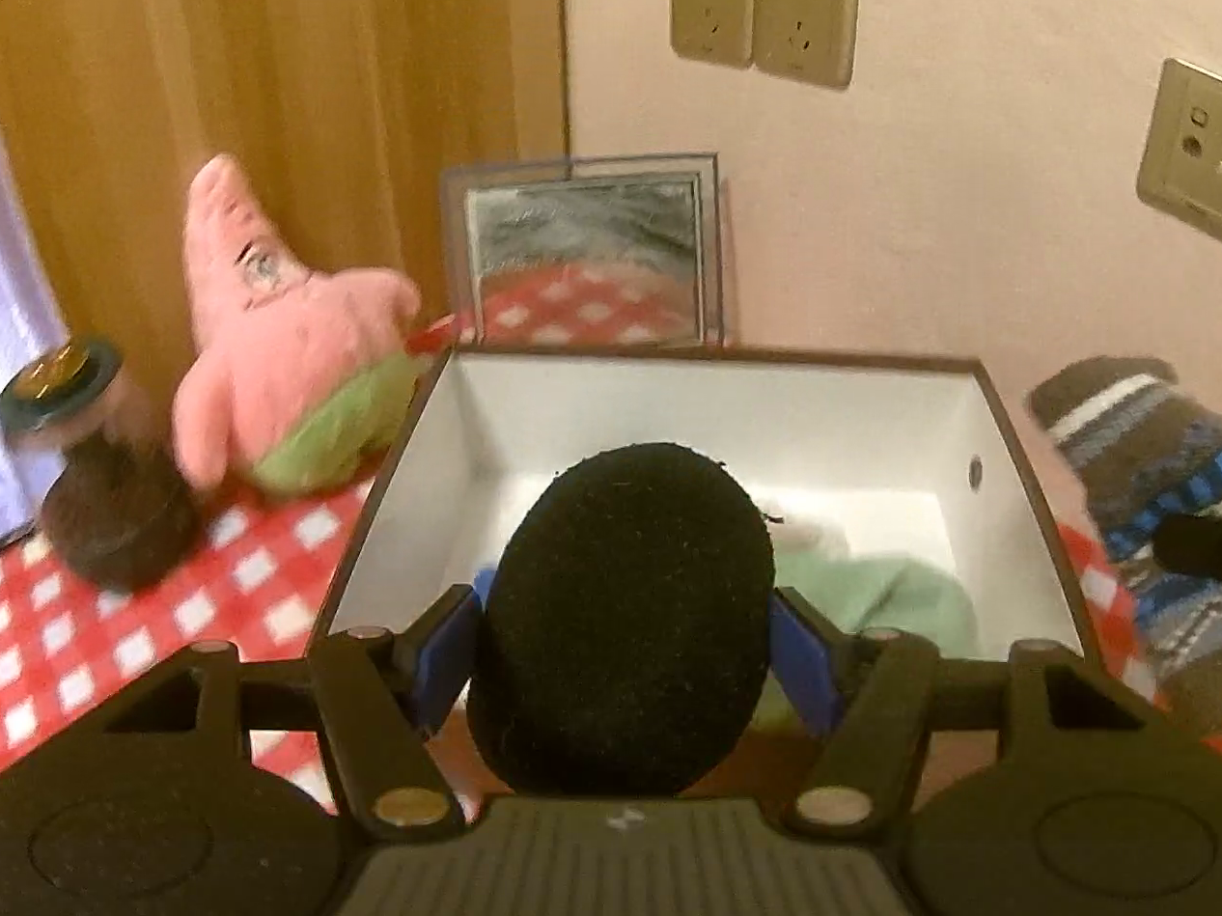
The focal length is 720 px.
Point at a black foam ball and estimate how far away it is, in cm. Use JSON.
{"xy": [630, 587], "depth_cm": 13.8}
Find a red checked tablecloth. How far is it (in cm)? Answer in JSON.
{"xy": [66, 664], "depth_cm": 36.9}
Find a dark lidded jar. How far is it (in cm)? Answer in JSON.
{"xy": [104, 490], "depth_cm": 40.0}
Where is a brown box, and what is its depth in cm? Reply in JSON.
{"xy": [413, 442], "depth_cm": 38.8}
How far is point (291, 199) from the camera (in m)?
0.52
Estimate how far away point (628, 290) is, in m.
0.58
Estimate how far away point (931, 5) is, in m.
0.38
